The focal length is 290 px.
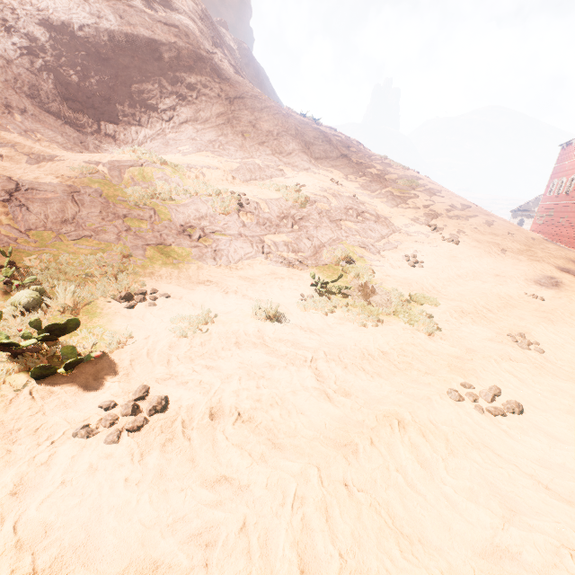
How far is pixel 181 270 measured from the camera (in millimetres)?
6434

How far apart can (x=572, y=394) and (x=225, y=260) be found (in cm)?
683

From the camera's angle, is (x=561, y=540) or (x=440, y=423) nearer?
(x=561, y=540)

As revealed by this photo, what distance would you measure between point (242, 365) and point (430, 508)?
2353mm

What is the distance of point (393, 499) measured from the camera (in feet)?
7.40

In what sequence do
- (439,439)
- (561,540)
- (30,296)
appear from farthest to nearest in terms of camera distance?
(30,296) > (439,439) > (561,540)

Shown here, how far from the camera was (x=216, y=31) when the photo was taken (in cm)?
2984

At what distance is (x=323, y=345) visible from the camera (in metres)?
4.50

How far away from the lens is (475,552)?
200cm

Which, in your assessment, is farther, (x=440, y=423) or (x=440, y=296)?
(x=440, y=296)

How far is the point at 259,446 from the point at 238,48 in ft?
222

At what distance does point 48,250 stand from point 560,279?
44.5 feet

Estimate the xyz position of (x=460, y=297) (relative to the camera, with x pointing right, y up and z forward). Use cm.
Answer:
(451, -27, 749)

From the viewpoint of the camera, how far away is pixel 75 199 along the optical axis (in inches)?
260

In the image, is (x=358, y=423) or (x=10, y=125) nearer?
(x=358, y=423)

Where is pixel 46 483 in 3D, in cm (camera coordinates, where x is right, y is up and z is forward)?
(-172, -140, 205)

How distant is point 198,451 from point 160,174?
8.54m

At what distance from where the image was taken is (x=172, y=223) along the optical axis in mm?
7406

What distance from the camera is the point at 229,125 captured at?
13.9 metres

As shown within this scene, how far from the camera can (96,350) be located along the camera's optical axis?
3.56m

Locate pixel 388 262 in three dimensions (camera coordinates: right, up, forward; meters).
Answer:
(3.21, 0.78, 9.12)

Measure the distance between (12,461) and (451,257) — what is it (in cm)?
1111

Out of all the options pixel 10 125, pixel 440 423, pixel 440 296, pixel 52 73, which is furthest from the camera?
pixel 52 73
